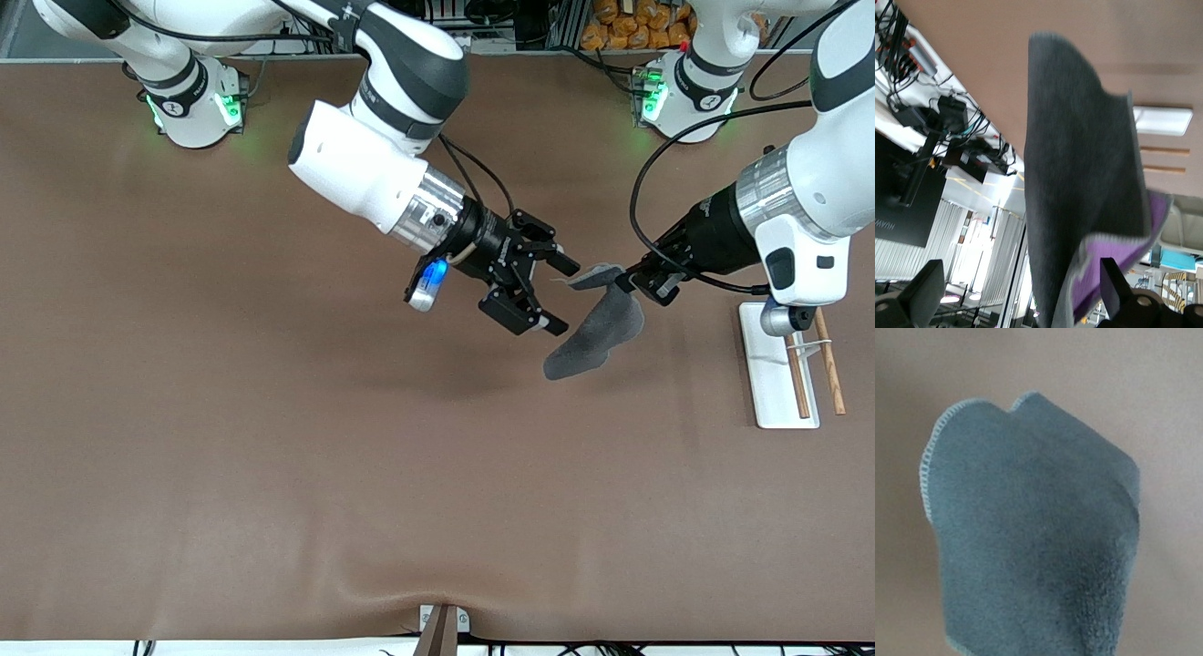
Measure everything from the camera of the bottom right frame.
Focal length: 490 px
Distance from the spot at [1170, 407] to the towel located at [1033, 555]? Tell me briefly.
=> Somewhere around 16.5 inches.
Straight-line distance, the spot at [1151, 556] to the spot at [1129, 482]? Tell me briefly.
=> Around 17.3 inches.
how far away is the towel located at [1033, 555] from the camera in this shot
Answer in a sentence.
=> It's about 7.4 inches away.
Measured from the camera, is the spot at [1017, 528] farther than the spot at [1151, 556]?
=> No
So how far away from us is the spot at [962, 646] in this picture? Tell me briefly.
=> 7.7 inches.
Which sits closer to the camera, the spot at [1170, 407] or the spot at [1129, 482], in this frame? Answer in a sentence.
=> That's the spot at [1129, 482].
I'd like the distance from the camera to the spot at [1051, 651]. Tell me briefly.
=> Looks like 6.7 inches.
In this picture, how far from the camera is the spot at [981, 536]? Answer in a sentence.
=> The depth is 7.8 inches.
